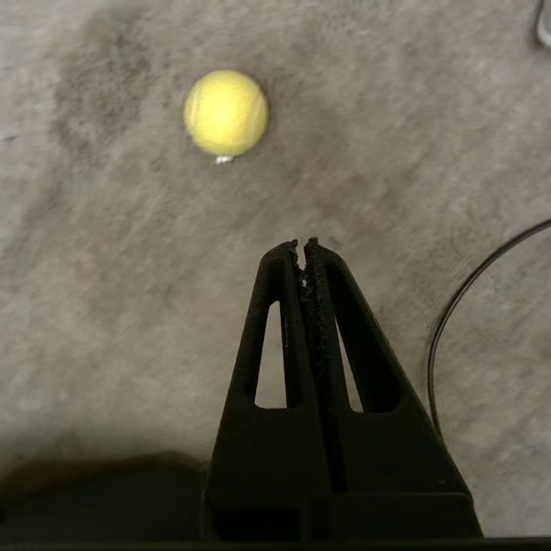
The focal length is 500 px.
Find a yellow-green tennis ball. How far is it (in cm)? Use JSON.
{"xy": [226, 108], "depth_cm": 36.9}
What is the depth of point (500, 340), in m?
0.512
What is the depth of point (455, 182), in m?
0.454
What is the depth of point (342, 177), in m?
0.447
